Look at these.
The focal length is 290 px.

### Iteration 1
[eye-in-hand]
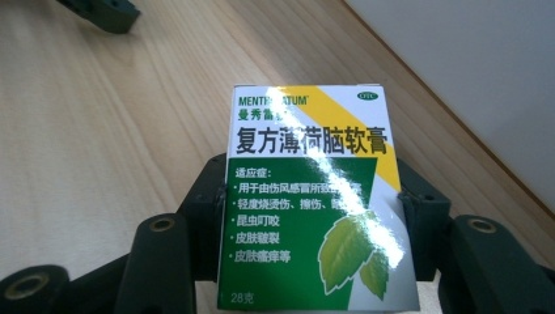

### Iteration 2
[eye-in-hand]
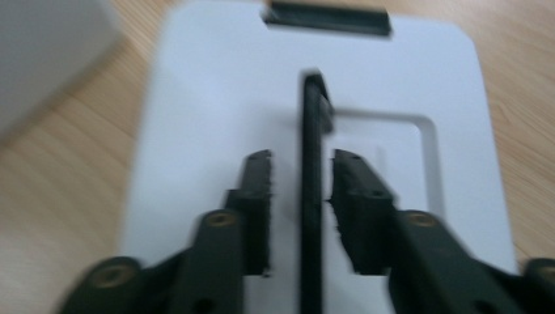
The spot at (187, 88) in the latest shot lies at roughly 16.5 centimetres from the camera.
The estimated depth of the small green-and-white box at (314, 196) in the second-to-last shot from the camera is 7.0 centimetres.
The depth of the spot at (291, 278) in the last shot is 14.1 centimetres.
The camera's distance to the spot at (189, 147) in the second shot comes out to 15.6 centimetres.
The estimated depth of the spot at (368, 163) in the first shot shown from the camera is 7.3 centimetres.
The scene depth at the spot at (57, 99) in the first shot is 14.2 centimetres.
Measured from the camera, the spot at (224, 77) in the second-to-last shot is 14.5 centimetres away.
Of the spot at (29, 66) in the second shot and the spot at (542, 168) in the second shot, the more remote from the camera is the spot at (542, 168) in the second shot.
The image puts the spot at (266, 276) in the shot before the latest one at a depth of 6.2 centimetres.
